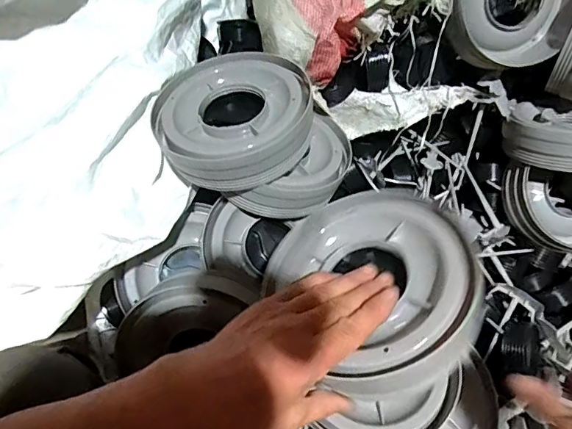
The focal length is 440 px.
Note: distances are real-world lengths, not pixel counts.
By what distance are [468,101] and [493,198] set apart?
0.468ft

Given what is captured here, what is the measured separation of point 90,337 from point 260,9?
0.46 m

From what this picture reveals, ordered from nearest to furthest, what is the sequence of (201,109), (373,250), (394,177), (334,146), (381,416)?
(373,250)
(381,416)
(201,109)
(334,146)
(394,177)

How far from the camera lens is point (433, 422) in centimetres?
39.7

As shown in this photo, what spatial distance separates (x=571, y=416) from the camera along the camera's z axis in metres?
0.31

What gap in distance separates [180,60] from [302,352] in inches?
14.74

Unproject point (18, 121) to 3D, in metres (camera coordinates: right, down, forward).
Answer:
(-0.358, -0.124, 0.593)

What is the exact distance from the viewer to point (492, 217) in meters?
0.62

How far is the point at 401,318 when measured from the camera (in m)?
0.30

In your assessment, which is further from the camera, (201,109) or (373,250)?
(201,109)

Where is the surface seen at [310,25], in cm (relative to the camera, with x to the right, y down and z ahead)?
(2.7, -21.1, 49.3)

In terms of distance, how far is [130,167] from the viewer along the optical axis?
1.587ft

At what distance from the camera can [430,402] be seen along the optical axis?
40.1 centimetres

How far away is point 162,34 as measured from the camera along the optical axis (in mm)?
498

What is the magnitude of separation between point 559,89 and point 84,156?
55.6cm

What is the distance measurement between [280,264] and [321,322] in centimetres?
8.5

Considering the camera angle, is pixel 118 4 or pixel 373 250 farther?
pixel 118 4

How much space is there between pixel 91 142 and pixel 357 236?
29.1 cm

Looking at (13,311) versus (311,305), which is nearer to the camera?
(311,305)

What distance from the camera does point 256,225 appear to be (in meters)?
0.50

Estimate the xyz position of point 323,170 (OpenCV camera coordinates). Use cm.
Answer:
(4.1, -4.8, 47.5)

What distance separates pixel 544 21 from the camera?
1.782ft

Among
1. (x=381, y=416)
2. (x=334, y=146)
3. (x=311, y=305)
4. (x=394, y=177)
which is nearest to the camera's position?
(x=311, y=305)
